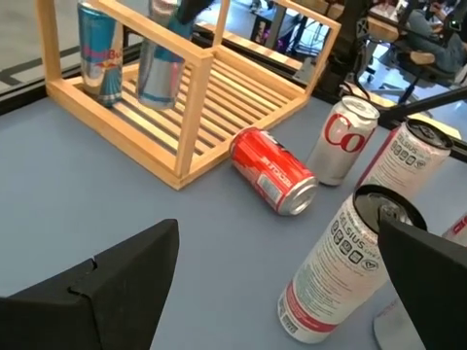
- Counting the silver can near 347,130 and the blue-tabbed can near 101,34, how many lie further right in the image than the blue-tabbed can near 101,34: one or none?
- One.
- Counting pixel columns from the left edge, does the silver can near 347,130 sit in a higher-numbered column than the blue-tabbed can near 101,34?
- Yes.
